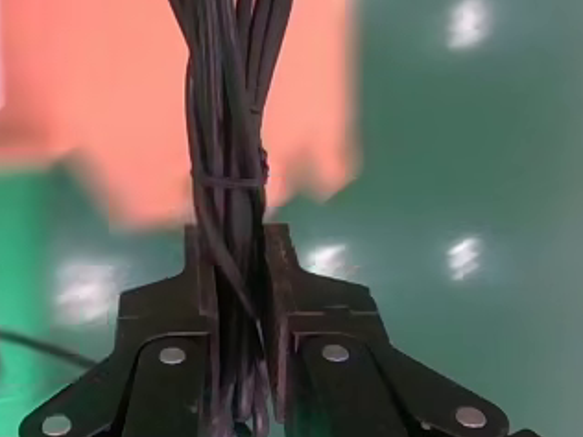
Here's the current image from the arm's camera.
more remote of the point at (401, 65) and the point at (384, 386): the point at (401, 65)
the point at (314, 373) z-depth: 4.3 in
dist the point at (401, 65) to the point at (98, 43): 10.4 in
